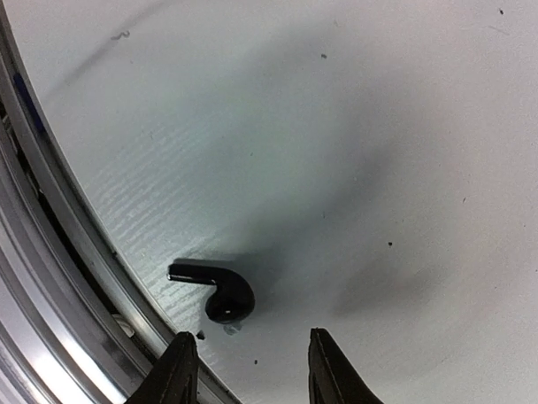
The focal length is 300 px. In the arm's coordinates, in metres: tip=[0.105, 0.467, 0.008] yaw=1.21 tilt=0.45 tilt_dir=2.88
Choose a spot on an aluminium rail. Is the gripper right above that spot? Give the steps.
Aluminium rail: pixel (40, 236)
Going straight down, the gripper lands at: (254, 333)
Error right in the picture ≈ -0.093 m
Error up in the picture ≈ 0.034 m
Picture right, in the arm's axes = (cos(yaw), sin(yaw)) = (cos(1.21), sin(1.21)) = (0.353, 0.936)
Picture up, in the arm's axes = (-sin(yaw), cos(yaw)) = (-0.936, 0.353)
Move = error right · picture right + error up · picture up = -0.093 · (0.353, 0.936) + 0.034 · (-0.936, 0.353) = (-0.065, -0.075) m
Target = tip + move = (0.105, 0.467) + (-0.065, -0.075) = (0.040, 0.392) m
Length of the move = √((-0.065)² + (-0.075)²) = 0.099 m
Lined up (within 0.02 m)? 0.099 ≥ 0.02, so no
